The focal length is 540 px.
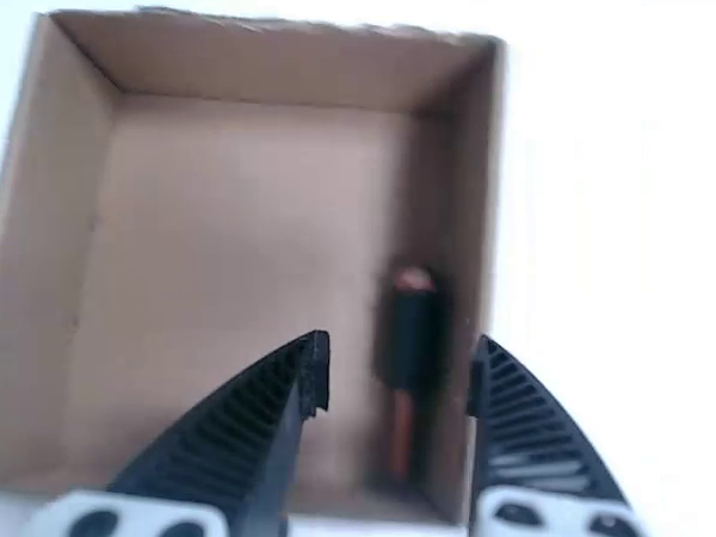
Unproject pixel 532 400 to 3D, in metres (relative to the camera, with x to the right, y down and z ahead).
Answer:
(0.034, 0.026, 0.107)

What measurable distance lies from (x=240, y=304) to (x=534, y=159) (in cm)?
13.4

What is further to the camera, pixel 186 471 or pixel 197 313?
pixel 197 313

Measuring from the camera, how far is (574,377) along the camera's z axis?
0.21 metres

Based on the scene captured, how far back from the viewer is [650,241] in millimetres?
220

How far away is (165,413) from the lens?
0.21 m

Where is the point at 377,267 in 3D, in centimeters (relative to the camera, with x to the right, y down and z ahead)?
(0.8, 0.0, 21.6)

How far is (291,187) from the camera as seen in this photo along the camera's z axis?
22.1cm

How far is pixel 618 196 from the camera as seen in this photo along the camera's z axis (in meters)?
0.22

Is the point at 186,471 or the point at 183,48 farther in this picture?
the point at 183,48

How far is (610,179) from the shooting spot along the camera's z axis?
0.22 meters

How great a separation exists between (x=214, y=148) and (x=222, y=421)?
0.15 meters

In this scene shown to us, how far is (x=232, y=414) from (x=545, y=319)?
0.498 feet

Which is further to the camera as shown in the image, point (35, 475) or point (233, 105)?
point (233, 105)

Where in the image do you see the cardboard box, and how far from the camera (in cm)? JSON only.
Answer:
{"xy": [80, 224], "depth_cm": 21.0}

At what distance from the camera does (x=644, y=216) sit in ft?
0.73

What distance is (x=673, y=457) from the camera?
0.691ft

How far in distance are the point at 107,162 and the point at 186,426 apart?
0.16 metres
